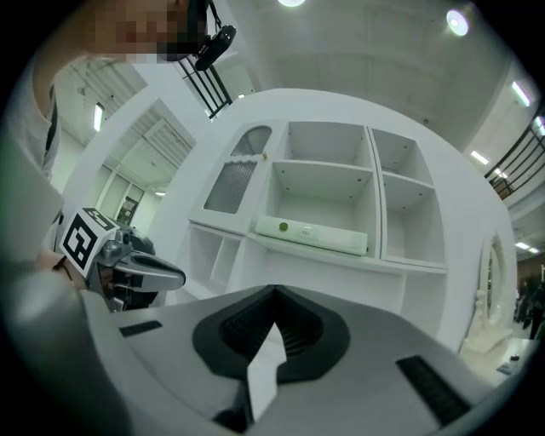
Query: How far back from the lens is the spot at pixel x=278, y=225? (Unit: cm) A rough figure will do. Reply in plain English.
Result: The estimated depth of the spot at pixel x=278, y=225 from the camera is 38 cm.
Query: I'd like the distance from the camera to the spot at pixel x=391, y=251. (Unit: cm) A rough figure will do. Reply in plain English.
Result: The range from the camera to the spot at pixel x=391, y=251 is 47 cm.
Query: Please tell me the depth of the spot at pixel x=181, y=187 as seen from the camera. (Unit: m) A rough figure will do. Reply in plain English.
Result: The range from the camera to the spot at pixel x=181, y=187 is 1.09 m.
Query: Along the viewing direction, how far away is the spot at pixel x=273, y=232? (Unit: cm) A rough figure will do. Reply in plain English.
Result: The estimated depth of the spot at pixel x=273, y=232 from the camera is 37 cm.
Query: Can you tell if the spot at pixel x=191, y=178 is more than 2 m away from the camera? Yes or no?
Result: No
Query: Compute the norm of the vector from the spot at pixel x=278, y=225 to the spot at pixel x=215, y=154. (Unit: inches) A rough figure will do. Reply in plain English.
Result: The distance of the spot at pixel x=278, y=225 from the spot at pixel x=215, y=154 is about 46 in.
